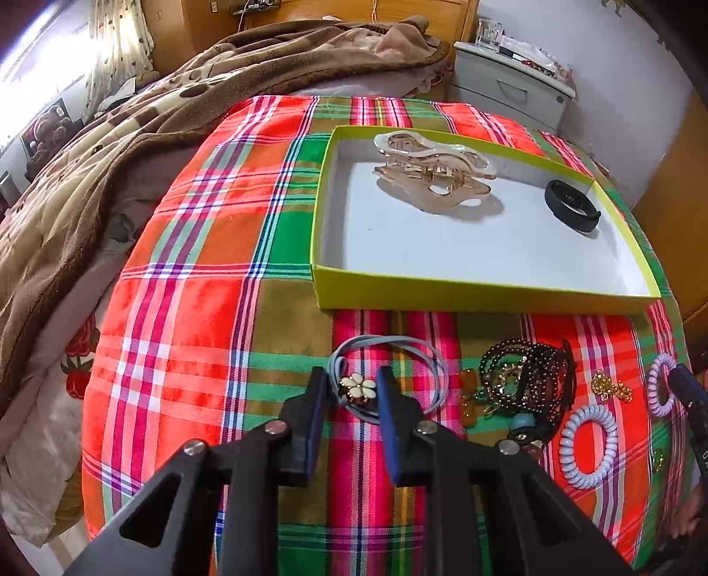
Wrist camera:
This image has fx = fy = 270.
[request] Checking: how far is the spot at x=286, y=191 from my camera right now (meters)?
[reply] 0.189 meters
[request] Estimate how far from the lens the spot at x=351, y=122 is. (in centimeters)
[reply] 24.8 centimeters
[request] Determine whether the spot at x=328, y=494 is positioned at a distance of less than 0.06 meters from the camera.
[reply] no
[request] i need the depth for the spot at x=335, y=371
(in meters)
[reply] 0.127 meters
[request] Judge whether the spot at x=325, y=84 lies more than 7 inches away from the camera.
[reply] yes
